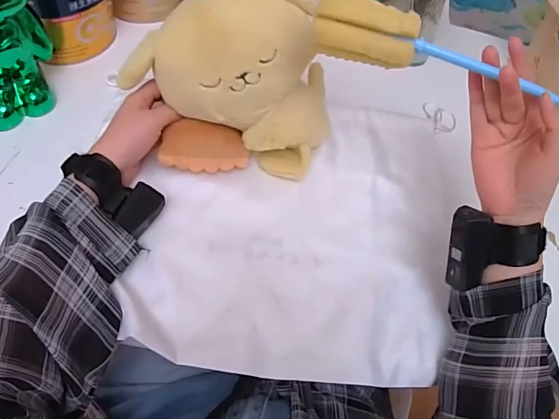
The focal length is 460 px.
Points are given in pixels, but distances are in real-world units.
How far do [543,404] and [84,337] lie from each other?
0.408 meters

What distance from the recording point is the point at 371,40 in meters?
0.319

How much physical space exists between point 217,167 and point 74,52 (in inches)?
10.88

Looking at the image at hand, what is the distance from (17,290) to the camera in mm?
315

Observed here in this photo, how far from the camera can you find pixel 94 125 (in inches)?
20.21

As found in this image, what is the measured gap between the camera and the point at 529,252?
1.147 feet

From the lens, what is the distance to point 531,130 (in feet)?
1.119

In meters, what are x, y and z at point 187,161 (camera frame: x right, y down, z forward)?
(-0.091, -0.048, 0.452)

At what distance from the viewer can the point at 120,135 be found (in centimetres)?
41.4

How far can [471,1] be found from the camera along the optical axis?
33.17 inches

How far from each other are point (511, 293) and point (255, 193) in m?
0.271

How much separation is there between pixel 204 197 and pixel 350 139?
0.187 meters

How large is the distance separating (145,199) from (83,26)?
0.911ft

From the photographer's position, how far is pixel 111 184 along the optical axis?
15.60 inches

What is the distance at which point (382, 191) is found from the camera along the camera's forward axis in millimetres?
501

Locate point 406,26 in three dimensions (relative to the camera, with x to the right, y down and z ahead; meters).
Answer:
(0.094, -0.133, 0.310)

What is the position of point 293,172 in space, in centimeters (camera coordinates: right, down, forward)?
(1.5, -3.9, 47.7)

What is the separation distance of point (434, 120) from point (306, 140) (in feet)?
0.680
